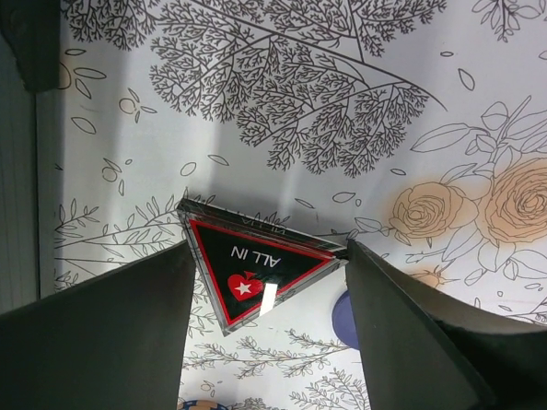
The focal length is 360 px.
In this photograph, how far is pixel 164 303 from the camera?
4.07 inches

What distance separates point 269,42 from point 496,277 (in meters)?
0.139

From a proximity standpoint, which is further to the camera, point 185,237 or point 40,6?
point 185,237

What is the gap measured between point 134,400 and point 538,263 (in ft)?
0.543

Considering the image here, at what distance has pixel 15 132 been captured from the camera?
9.6cm

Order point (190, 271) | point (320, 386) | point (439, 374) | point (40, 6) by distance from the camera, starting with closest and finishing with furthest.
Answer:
point (439, 374), point (40, 6), point (190, 271), point (320, 386)

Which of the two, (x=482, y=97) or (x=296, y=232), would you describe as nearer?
(x=482, y=97)

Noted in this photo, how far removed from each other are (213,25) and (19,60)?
53 mm

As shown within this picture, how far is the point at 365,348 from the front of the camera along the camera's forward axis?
11.8 centimetres

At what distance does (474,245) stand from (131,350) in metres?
0.137

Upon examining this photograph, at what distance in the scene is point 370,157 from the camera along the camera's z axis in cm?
13.1

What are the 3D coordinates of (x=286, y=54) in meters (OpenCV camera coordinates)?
(0.004, -0.047, 0.114)

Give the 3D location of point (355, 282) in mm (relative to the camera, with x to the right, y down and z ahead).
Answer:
(30, 28, 130)

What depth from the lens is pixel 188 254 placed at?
0.133 metres

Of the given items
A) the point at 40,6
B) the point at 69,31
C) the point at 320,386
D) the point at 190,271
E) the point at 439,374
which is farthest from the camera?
the point at 320,386

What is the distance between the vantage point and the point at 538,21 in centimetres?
10.8

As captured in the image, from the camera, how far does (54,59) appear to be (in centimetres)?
10.2

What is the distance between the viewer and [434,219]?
0.473 ft

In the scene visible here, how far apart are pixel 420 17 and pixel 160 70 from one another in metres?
0.082

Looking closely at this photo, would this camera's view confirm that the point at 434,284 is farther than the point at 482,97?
Yes

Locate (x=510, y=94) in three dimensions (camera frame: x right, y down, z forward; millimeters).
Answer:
(79, -37, 119)

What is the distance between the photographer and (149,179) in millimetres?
137

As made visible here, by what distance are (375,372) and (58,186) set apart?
5.16 inches
